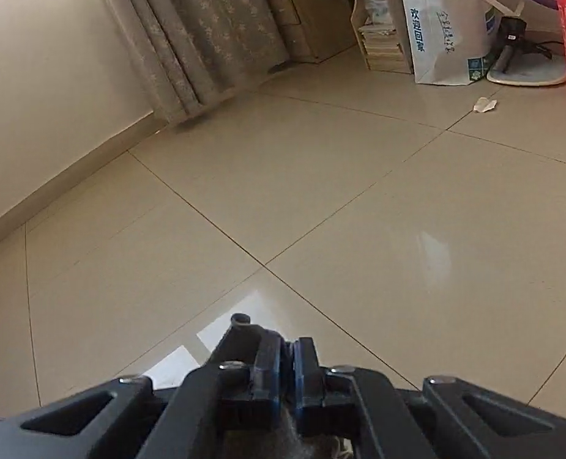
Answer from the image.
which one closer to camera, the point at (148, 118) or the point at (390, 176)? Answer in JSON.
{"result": "point at (390, 176)"}
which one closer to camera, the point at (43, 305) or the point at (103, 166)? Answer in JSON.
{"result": "point at (43, 305)"}
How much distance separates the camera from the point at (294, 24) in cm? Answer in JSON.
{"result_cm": 188}
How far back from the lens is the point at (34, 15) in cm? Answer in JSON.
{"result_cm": 160}
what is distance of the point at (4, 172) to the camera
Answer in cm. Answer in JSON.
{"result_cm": 176}
